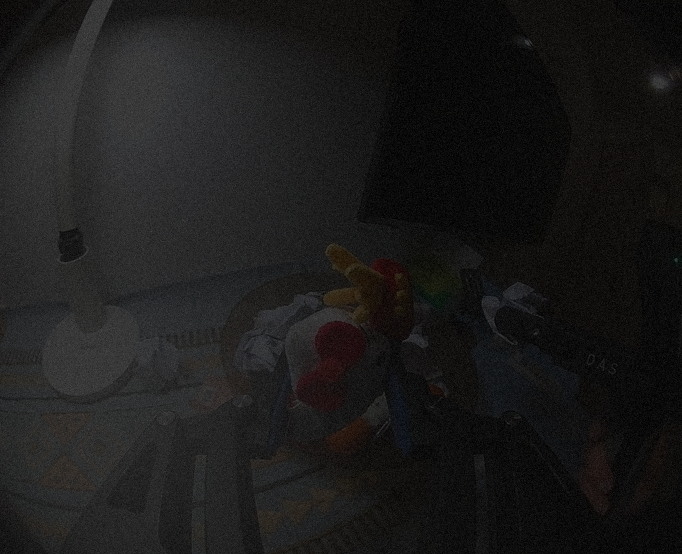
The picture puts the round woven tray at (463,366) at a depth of twenty-six centimetres.
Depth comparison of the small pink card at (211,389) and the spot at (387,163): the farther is the spot at (387,163).
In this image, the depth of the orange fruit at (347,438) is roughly nineteen centimetres.
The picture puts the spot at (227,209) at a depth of thirty-three centimetres.
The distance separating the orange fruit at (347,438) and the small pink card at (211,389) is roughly fourteen centimetres.
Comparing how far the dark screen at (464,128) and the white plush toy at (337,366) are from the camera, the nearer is the white plush toy.
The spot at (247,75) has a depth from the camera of twenty-four centimetres.
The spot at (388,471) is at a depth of twenty-one centimetres.
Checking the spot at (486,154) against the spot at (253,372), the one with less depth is the spot at (253,372).
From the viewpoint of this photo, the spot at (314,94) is thirty centimetres away.
